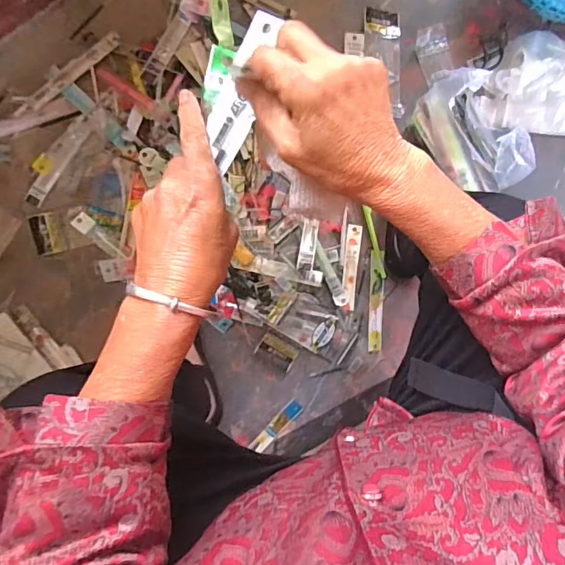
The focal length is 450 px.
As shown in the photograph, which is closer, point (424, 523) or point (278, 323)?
point (424, 523)

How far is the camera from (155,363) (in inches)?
11.60

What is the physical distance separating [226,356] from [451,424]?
0.53 meters

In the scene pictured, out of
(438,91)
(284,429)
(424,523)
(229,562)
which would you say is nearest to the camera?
(424,523)

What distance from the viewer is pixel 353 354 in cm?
77.5

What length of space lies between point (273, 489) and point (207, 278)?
0.14 m

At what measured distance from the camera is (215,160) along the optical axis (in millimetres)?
320

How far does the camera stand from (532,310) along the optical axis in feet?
0.91

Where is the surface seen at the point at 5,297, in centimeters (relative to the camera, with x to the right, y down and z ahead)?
(-42.0, 2.1, 78.0)

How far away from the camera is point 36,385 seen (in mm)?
378

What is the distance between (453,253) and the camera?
0.28m

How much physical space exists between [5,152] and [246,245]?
0.41 meters

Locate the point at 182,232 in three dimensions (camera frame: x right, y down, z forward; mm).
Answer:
(-61, -33, 300)

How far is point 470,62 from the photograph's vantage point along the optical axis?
30.47 inches

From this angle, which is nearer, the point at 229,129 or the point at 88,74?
the point at 229,129

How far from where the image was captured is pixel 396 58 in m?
0.77

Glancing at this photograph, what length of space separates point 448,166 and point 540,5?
1.091 feet

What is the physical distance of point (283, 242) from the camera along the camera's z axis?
0.77m

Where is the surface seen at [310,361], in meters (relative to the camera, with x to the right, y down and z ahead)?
(0.052, 0.133, 0.775)

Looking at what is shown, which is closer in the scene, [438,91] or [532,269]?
[532,269]

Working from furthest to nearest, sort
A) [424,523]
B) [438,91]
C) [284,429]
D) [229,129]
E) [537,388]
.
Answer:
1. [284,429]
2. [438,91]
3. [229,129]
4. [537,388]
5. [424,523]

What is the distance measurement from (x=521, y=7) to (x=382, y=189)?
0.79m

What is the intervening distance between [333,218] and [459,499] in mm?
194
